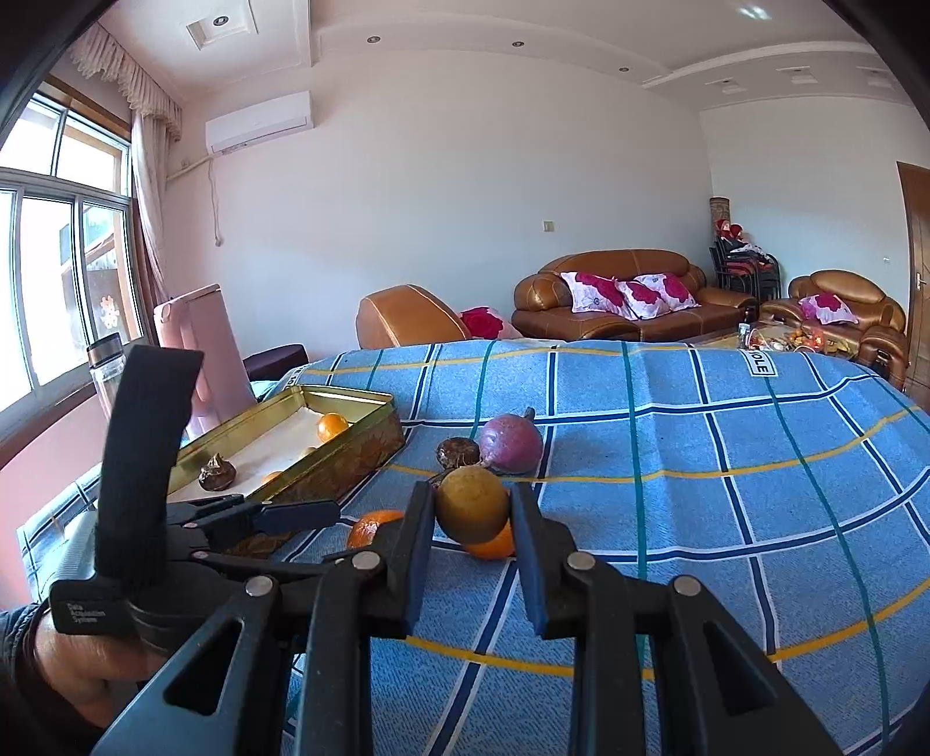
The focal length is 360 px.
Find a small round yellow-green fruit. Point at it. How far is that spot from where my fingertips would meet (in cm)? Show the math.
Where the fingertips would meet: pixel (472, 499), depth ≈ 12.9 cm
Small round yellow-green fruit: pixel (472, 502), depth ≈ 11.2 cm
Ahead = object depth - fingertip depth = 11.2 - 12.9 = -1.7 cm
Right of the fingertips ≈ 0.0 cm
Down from the fingertips ≈ -0.4 cm
Straight-line distance = √(ahead² + right² + down²) = √((-1.7)² + 0.0² + (-0.4)²) = 1.7 cm
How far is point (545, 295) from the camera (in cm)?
243.8
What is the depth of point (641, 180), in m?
2.729
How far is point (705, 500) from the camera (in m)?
0.209
